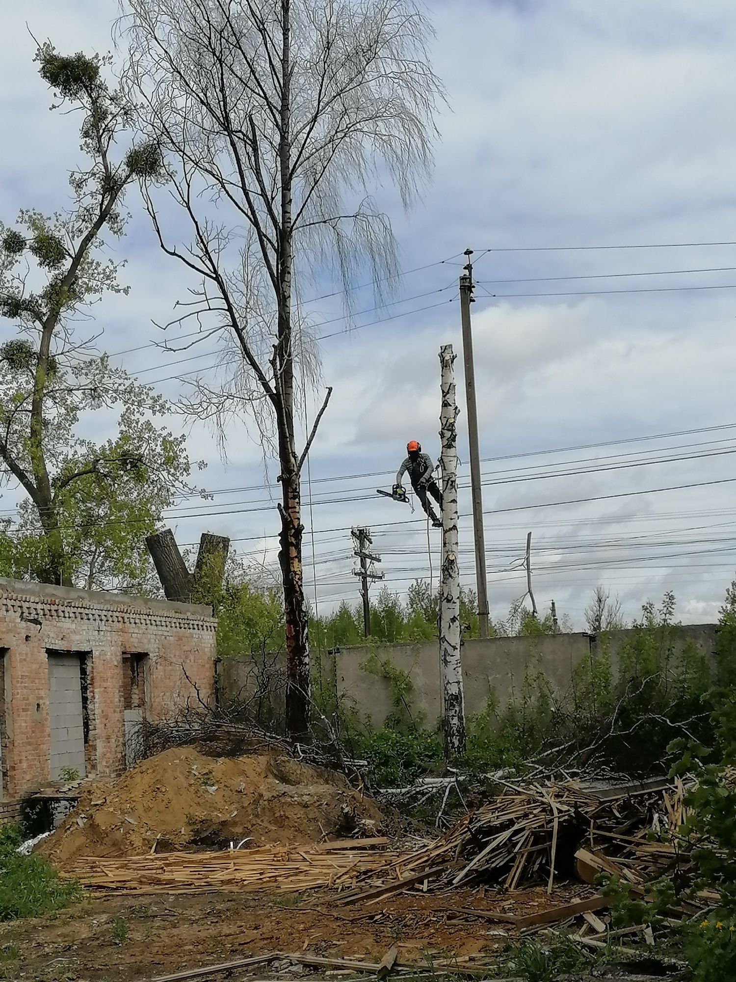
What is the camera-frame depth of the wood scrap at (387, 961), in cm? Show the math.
Opposite edges: (396, 945), (379, 978)
Physical size across the line of sight ≈ 23.7 cm
Size in pixels = √((396 - 379)² + (978 - 945)²) = 37 px
Focal length ≈ 1060 px
Depth = focal length · physical size / size in pixels = 1060 · 23.7 / 37 = 679.0 cm
